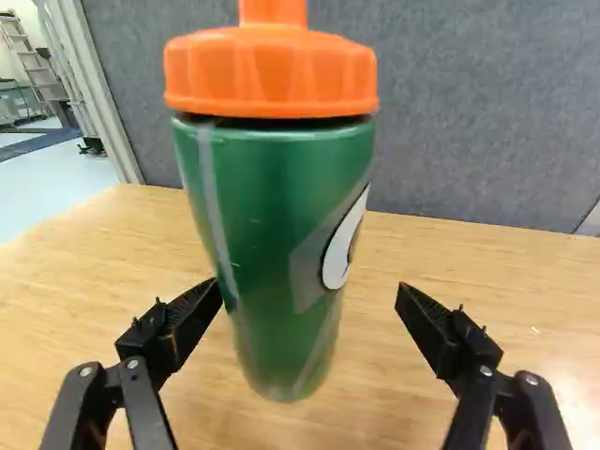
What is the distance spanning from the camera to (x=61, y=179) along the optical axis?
202.5 cm

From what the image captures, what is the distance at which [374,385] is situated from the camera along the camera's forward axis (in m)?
0.172

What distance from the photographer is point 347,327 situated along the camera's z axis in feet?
0.692

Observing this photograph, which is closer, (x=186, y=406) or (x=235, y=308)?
(x=235, y=308)

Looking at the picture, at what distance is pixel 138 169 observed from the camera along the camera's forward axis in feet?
1.464

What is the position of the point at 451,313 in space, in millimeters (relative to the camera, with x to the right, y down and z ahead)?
(86, 48, 133)

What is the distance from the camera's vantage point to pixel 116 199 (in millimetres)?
396

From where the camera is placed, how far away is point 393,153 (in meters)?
0.352

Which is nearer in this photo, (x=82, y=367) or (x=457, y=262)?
(x=82, y=367)

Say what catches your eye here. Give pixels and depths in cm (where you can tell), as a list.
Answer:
- grey partition [450, 123]: 31.7 cm
- green bottle [273, 207]

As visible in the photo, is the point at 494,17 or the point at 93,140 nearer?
the point at 494,17

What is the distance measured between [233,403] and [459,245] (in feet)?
1.095

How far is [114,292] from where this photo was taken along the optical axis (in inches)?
9.20

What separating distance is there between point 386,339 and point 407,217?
24.0 cm

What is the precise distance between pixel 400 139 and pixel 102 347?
42.7 centimetres

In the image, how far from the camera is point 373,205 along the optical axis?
40.7 cm

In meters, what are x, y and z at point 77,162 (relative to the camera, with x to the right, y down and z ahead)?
(-2.521, -0.775, 2.390)

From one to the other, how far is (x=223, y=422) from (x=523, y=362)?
0.248m
